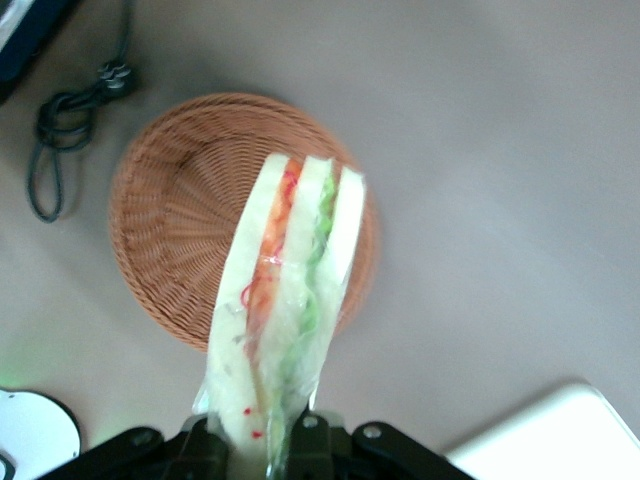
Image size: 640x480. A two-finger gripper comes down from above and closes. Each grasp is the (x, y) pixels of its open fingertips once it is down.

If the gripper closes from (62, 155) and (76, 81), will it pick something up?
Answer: Yes

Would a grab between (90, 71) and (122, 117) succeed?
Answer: Yes

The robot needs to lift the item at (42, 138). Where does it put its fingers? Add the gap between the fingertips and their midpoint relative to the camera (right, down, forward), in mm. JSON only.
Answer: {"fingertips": [[88, 65], [122, 122]], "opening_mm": 70, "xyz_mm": [-248, -171, 439]}

